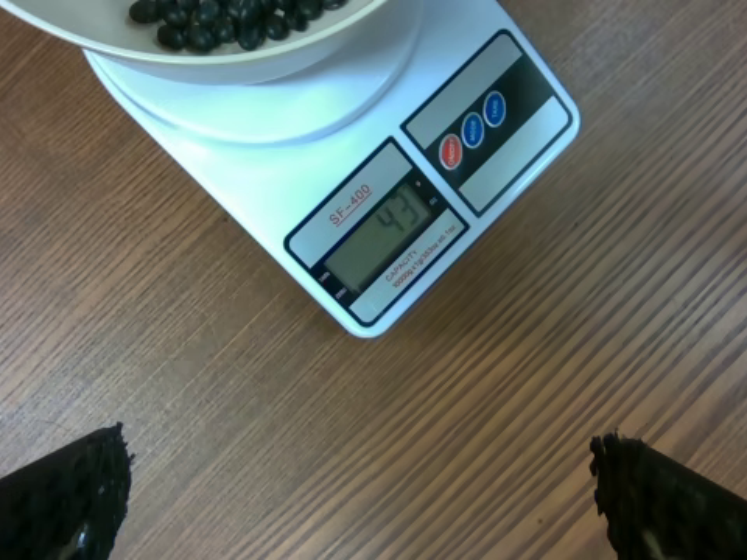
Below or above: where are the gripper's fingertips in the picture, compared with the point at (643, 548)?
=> above
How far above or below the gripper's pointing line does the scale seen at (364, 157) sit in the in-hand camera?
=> 0.024m up
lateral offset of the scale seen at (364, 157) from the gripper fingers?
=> 0.004m left
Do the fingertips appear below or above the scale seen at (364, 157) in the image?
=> below
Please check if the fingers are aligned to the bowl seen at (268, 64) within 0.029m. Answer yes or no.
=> no
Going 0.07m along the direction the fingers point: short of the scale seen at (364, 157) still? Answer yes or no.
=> yes
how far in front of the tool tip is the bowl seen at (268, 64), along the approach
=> around 0.087m
